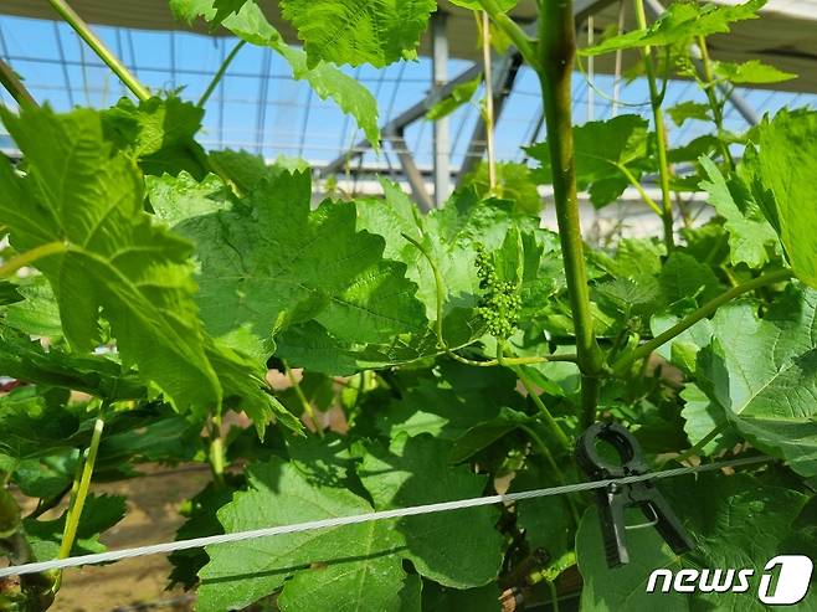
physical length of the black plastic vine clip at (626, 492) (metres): 0.065
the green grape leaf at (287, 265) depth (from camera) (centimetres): 47.7
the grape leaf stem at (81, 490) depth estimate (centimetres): 48.6
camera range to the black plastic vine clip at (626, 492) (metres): 0.470
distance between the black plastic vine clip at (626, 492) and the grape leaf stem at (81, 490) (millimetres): 233
